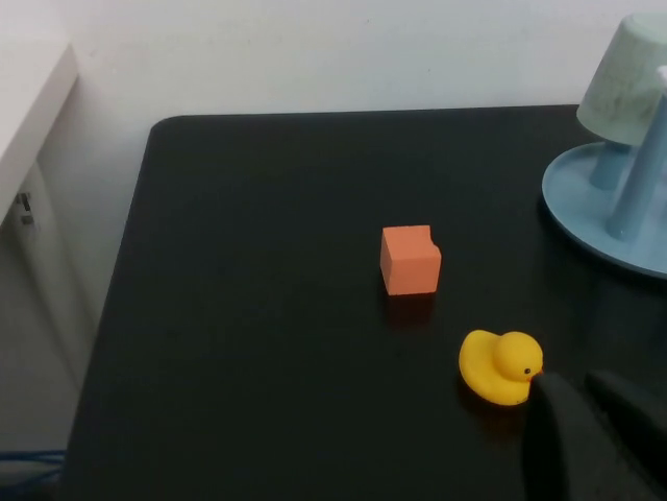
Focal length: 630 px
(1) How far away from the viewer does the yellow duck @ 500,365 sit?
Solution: approximately 16.1 inches
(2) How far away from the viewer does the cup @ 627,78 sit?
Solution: approximately 20.7 inches
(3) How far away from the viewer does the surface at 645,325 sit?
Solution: approximately 18.9 inches
